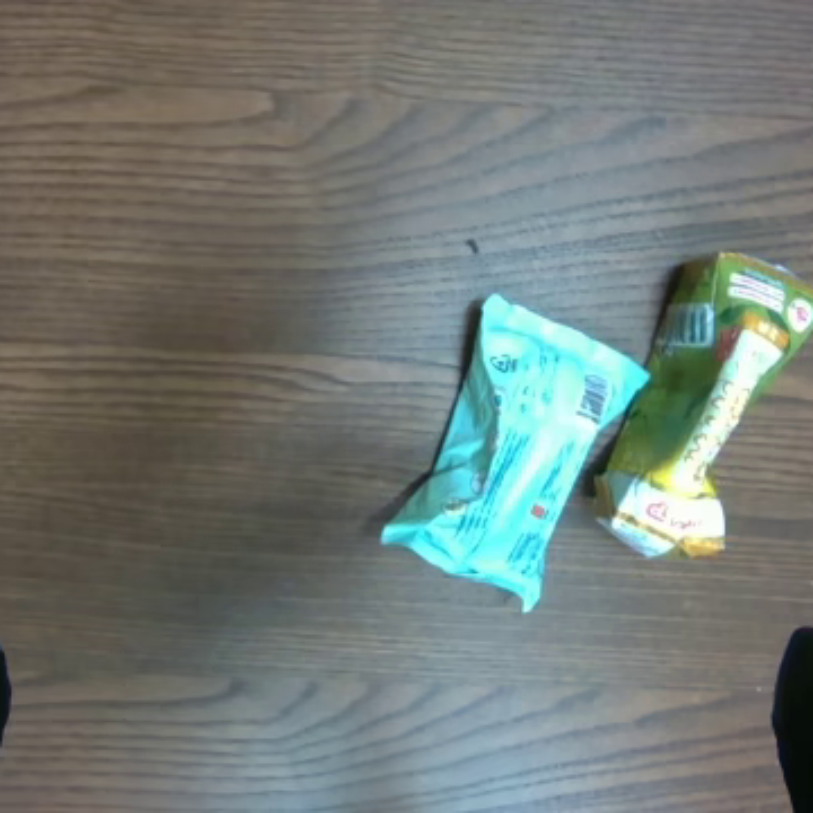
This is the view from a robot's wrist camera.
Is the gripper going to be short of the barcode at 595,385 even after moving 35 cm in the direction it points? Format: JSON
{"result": false}

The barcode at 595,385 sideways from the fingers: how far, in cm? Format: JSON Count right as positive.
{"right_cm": 9.6}

